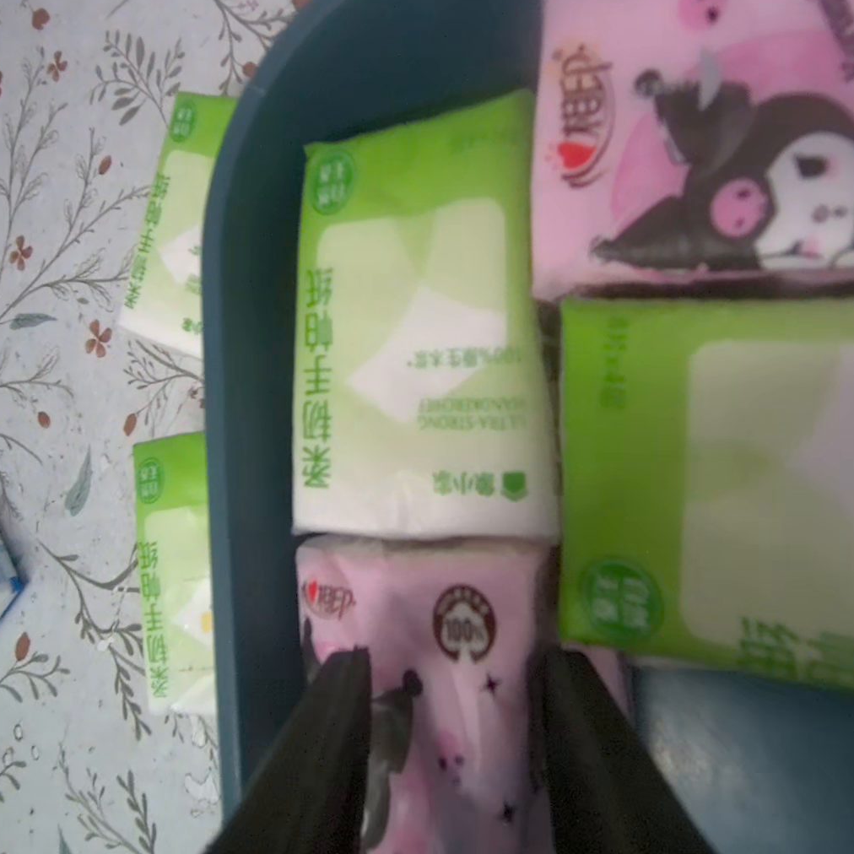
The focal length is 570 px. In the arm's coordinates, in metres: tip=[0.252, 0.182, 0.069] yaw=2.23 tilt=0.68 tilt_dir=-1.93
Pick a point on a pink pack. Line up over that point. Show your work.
Pink pack: pixel (398, 588)
Where the gripper would land: (457, 687)
Error right in the picture ≈ -0.008 m
Error up in the picture ≈ 0.015 m
Picture right, in the arm's axes = (cos(yaw), sin(yaw)) = (cos(2.23), sin(2.23)) = (-0.612, 0.790)
Picture up, in the arm's axes = (-sin(yaw), cos(yaw)) = (-0.790, -0.612)
Move = error right × picture right + error up × picture up = -0.008 × (-0.612, 0.790) + 0.015 × (-0.790, -0.612) = (-0.007, -0.015) m
New position = tip + move = (0.252, 0.182) + (-0.007, -0.015) = (0.245, 0.167) m
Length of the move = √((-0.007)² + (-0.015)²) = 0.017 m
Lined up before the move (within 0.02 m)? 0.017 < 0.02, so yes
